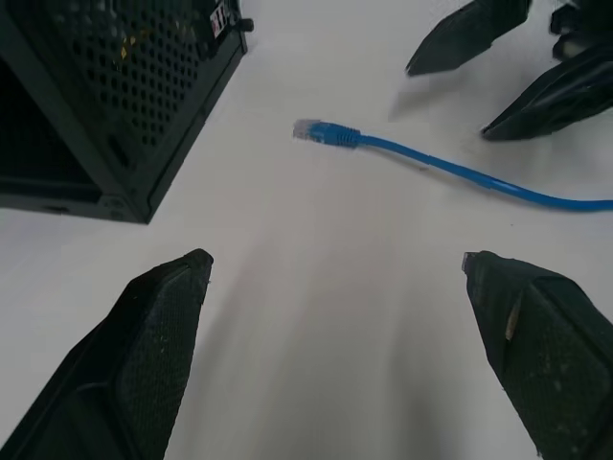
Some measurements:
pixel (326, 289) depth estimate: 16.6 centimeters
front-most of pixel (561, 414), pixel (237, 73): pixel (561, 414)
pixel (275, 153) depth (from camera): 22.5 centimeters
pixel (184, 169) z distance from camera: 22.7 centimeters
